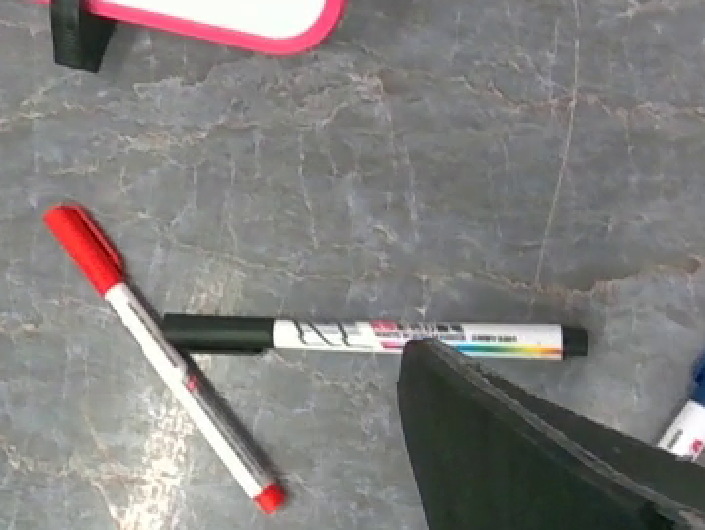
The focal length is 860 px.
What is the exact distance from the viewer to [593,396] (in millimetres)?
293

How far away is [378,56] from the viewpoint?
315mm

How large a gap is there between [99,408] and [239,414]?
5.7cm

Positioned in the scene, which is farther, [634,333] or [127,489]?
[127,489]

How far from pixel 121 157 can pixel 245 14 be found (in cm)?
7.8

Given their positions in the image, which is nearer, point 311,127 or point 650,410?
point 650,410

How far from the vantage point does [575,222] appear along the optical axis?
0.983ft

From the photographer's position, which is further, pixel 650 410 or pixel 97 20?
pixel 97 20

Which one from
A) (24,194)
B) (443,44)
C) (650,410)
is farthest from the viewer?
(24,194)

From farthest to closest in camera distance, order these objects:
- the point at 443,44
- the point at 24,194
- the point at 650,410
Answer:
the point at 24,194 → the point at 443,44 → the point at 650,410

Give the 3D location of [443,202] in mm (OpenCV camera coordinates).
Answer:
(29, -21, 307)

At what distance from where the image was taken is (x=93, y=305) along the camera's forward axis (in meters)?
0.324

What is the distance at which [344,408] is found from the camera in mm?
305

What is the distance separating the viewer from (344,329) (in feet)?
0.976

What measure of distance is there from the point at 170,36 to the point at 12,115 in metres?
0.076

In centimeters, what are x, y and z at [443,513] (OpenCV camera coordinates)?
(1.3, 3.8, 13.6)

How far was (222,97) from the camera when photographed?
32.3cm

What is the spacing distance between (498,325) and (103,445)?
0.151m

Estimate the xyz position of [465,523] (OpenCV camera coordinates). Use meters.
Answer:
(0.015, 0.036, 0.127)

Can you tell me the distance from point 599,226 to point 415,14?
0.315 ft

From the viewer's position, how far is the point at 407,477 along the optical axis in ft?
0.982

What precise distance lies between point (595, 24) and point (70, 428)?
9.30 inches

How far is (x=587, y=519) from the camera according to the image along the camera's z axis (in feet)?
0.308
